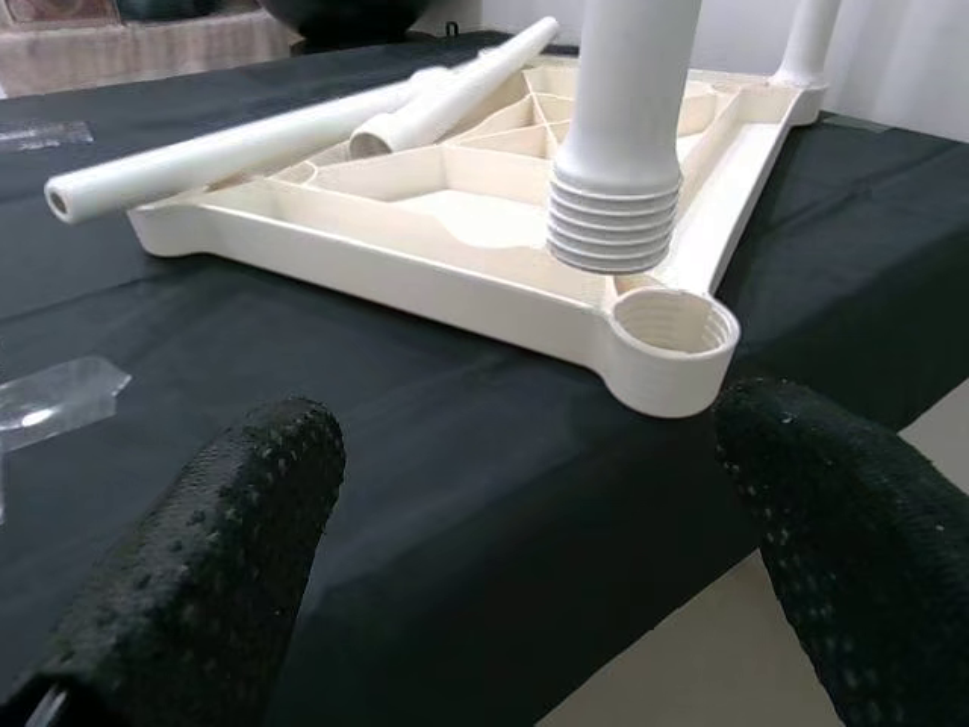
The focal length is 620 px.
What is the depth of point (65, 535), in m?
0.20
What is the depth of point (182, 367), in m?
0.27
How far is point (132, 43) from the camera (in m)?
1.05
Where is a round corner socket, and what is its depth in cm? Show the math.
Pixel: (673, 324)
Edge pixels: (653, 416), (680, 291)
Apparent size = √((680 − 653)² + (416 − 291)²) = 128 px
Physical size ≈ 5.0 cm
Distance = focal length × physical size ÷ apparent size = 620 × 5.0 ÷ 128 = 24.2 cm
